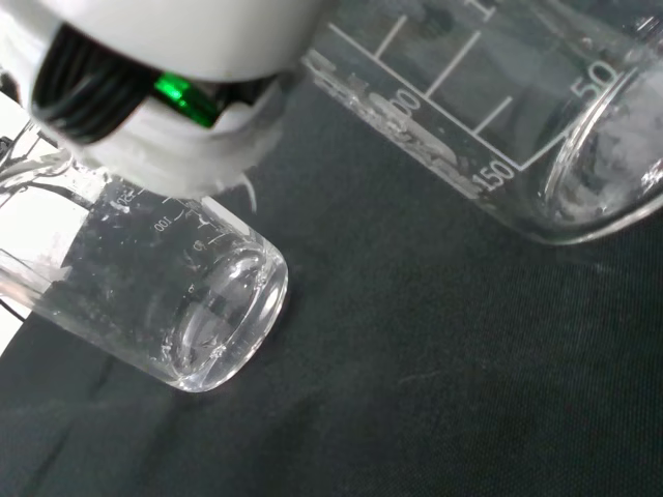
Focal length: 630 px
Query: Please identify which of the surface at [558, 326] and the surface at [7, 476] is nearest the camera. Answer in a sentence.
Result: The surface at [558, 326] is closer.
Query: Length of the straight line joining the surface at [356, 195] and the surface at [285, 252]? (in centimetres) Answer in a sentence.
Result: The distance is about 3.7 centimetres.
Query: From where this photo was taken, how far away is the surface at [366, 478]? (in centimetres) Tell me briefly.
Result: Depth: 14.8 centimetres.
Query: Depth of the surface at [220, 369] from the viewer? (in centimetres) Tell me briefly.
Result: Around 21.9 centimetres.
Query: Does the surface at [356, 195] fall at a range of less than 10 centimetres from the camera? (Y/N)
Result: N
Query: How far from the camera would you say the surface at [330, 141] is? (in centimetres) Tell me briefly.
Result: Roughly 28.1 centimetres.
